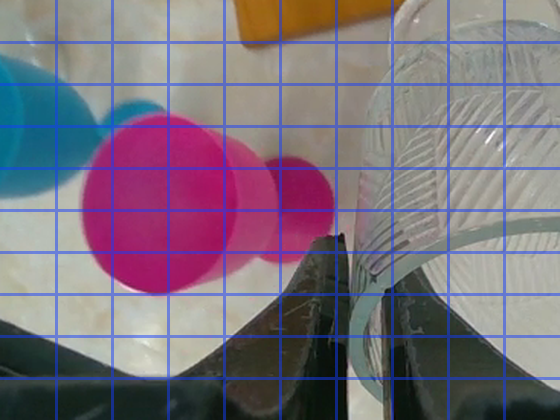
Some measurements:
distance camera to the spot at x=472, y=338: 86 mm
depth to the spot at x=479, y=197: 108 mm
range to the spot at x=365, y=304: 111 mm
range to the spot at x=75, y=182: 531 mm
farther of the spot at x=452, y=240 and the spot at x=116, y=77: the spot at x=116, y=77
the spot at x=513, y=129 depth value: 118 mm
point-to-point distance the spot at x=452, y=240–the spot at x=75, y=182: 463 mm
